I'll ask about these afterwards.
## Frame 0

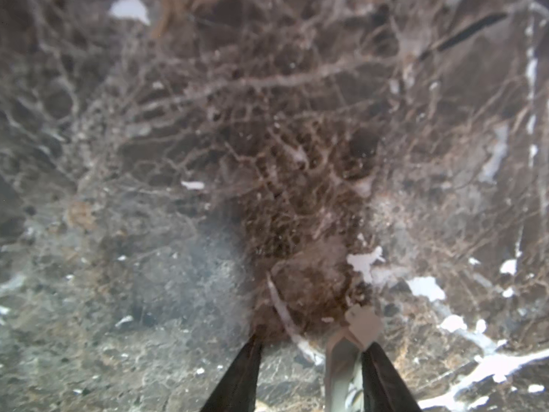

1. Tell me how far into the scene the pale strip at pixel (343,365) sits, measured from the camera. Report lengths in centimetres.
about 9.2 centimetres
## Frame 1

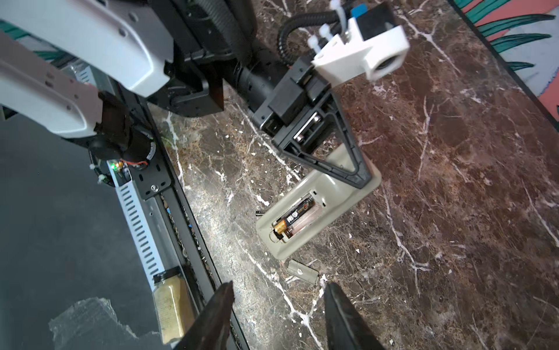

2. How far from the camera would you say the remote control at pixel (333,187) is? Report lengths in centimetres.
about 18.5 centimetres
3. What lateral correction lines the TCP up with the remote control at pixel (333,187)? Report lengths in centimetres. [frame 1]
right by 5.5 centimetres
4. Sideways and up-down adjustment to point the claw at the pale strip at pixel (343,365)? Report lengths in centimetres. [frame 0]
right by 1.3 centimetres / down by 0.2 centimetres
